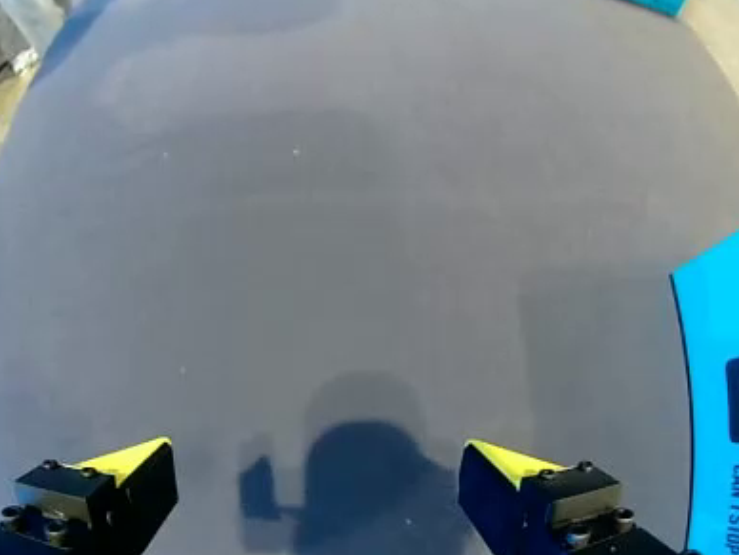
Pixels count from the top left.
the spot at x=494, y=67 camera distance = 0.31 m
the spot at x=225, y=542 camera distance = 0.19 m
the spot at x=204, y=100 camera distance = 0.30 m
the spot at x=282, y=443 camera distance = 0.22 m
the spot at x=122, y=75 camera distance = 0.32 m
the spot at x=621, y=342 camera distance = 0.24 m
